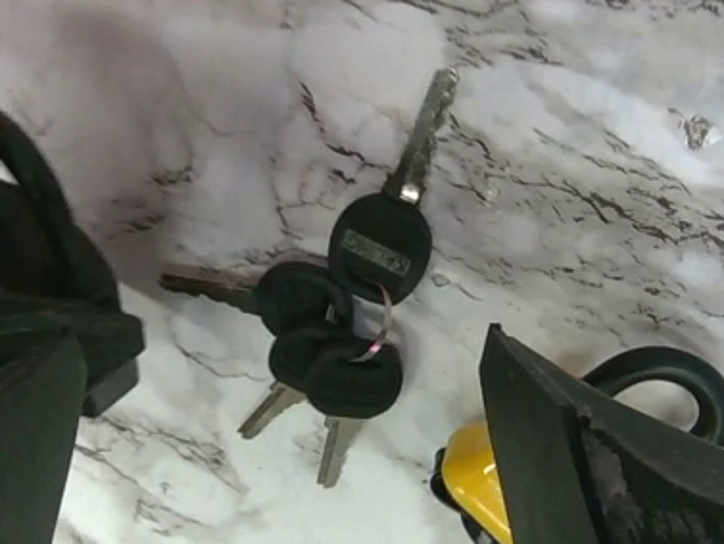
**Point <642, 68> or point <573, 339>, farther from camera? Answer in JSON.**
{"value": "point <573, 339>"}

**Point <102, 443> or point <436, 104>, farther from camera? Answer in JSON.**
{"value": "point <102, 443>"}

**Point <210, 441> or point <392, 333>, farther from camera? Answer in JSON.**
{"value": "point <210, 441>"}

**Could you tell me how far apart point <436, 104> and point <392, 333> really are (m)? Answer in JSON.**
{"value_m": 0.065}

